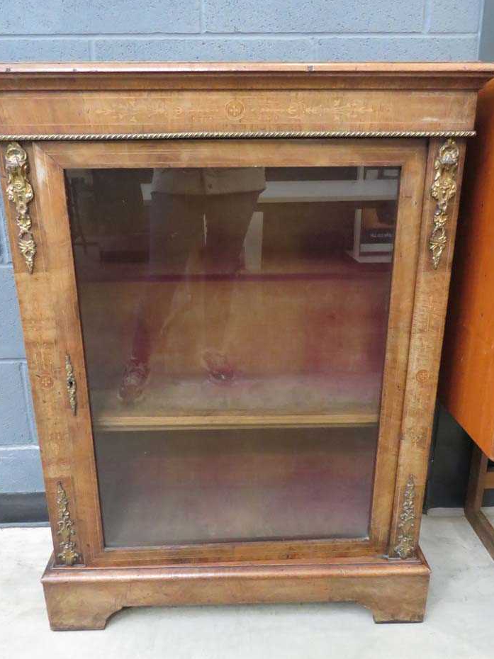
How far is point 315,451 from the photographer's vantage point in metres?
1.05

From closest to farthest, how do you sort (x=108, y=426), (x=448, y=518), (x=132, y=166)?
(x=132, y=166), (x=108, y=426), (x=448, y=518)

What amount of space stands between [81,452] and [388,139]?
731mm

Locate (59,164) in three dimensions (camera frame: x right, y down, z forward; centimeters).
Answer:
(-28, -25, 79)

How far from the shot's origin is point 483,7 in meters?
1.07

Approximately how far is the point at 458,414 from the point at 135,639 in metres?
0.77

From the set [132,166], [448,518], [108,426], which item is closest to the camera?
[132,166]

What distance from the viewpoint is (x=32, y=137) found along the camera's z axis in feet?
2.52

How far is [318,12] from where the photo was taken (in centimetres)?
106

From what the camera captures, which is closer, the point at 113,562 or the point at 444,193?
the point at 444,193

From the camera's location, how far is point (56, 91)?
752 mm

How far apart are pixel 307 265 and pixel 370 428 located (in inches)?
12.7

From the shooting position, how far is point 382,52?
109 cm

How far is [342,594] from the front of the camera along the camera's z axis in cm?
103

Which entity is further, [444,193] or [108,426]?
[108,426]

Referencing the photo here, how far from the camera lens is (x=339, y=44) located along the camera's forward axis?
42.7 inches

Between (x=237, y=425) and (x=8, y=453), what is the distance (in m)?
0.65

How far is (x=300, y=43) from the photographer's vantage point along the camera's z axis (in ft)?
3.55

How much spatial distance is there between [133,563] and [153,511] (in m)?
0.10

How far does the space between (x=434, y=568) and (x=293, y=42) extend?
3.87 feet

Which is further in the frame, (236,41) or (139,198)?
(236,41)

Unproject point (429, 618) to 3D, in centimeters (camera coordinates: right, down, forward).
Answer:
(37, 58, 107)

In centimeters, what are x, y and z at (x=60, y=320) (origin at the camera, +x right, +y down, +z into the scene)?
(-31, -1, 86)
